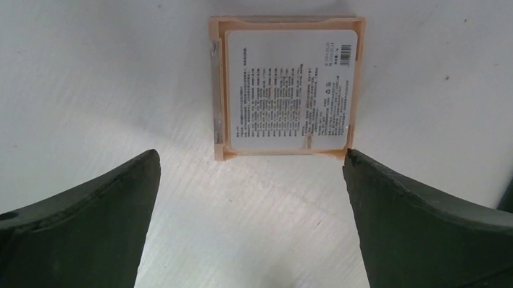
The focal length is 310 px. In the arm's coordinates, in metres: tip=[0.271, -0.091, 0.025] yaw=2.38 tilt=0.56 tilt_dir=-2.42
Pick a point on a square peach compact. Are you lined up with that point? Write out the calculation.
Square peach compact: pixel (286, 83)
Going straight down, the gripper lands at: (249, 142)
Gap right in the picture ~ 0.019 m
Gap up in the picture ~ 0.032 m
Picture right, in the arm's axes = (cos(yaw), sin(yaw)) = (cos(2.38), sin(2.38)) = (-0.724, 0.690)
Picture up, in the arm's axes = (-sin(yaw), cos(yaw)) = (-0.690, -0.724)
Move = gap right * picture right + gap up * picture up = 0.019 * (-0.724, 0.690) + 0.032 * (-0.690, -0.724) = (-0.036, -0.010) m
Target = tip + move = (0.271, -0.091) + (-0.036, -0.010) = (0.235, -0.101) m
Length of the move = sqrt((-0.036)**2 + (-0.010)**2) = 0.037 m
Lined up (within 0.02 m)? 0.037 >= 0.02, so no
